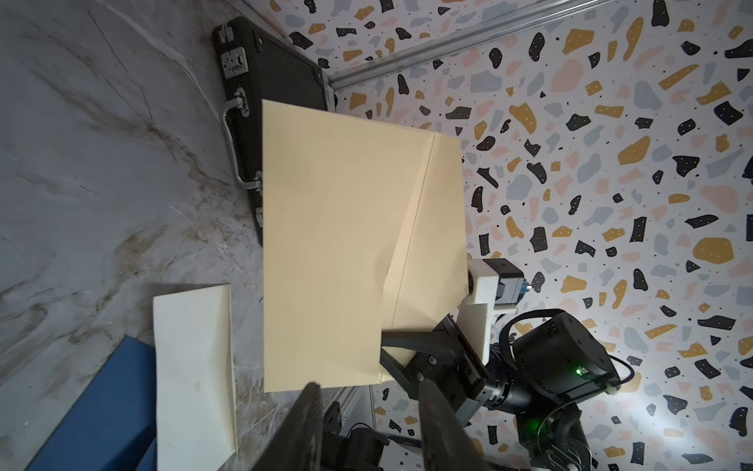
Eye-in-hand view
Prompt: Judging by the image, how wide do you think the envelope @ 364,216 is? (in mm)
Response: 148 mm

Prompt: Estimate the distance from the camera to the envelope @ 364,216. (in mm)
Response: 182 mm

